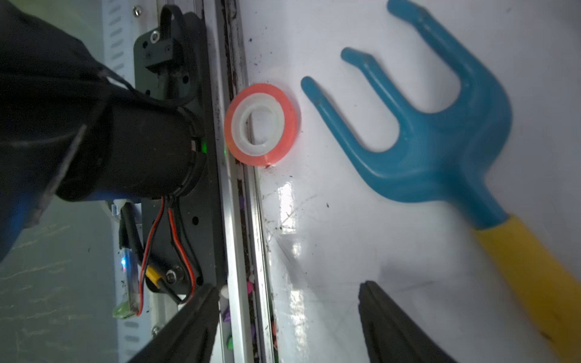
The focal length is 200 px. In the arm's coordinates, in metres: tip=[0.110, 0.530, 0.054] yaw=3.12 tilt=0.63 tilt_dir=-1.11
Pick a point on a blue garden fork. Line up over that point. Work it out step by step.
Blue garden fork: at (438, 160)
Going straight down, the gripper lands at: (305, 268)
Gap right in the image ≈ 0.068 m
Gap up in the image ≈ 0.058 m
Image right, in the arm's axes = (cos(yaw), sin(yaw)) = (cos(3.12), sin(3.12)) = (-1.000, 0.022)
Image up, in the arm's axes = (-sin(yaw), cos(yaw)) = (-0.022, -1.000)
Move = gap right · image right + gap up · image up = 0.068 · (-1.000, 0.022) + 0.058 · (-0.022, -1.000) = (-0.069, -0.057) m
Target = tip + move = (0.110, 0.530) + (-0.069, -0.057) = (0.041, 0.473) m
Length of the move = √((-0.069)² + (-0.057)²) = 0.089 m
Lined up to begin with (within 0.02 m)? 0.089 ≥ 0.02, so no
